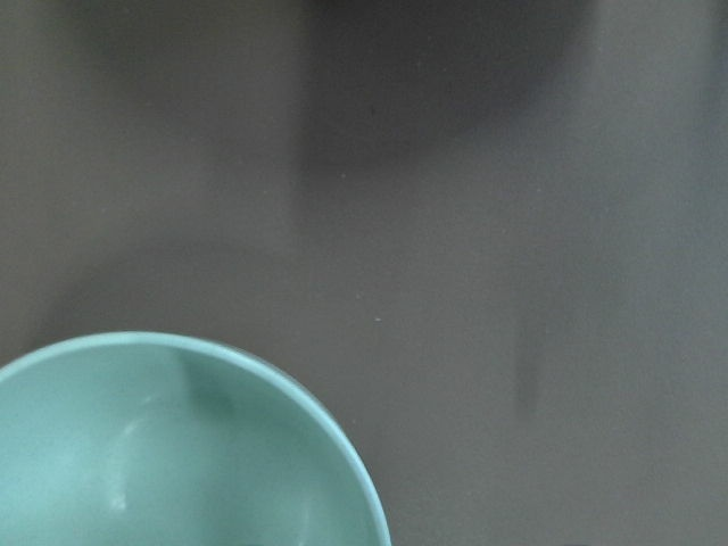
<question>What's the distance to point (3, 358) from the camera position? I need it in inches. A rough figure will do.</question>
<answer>8</answer>
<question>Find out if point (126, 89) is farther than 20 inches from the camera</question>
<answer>no</answer>
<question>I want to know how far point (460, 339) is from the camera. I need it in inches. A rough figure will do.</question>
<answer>8</answer>
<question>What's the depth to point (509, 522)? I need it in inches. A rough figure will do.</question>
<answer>8</answer>
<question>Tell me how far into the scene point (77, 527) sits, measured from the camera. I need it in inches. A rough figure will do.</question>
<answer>7</answer>
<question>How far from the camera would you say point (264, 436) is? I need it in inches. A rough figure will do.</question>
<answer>8</answer>
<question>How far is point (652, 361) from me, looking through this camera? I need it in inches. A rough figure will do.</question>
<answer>8</answer>
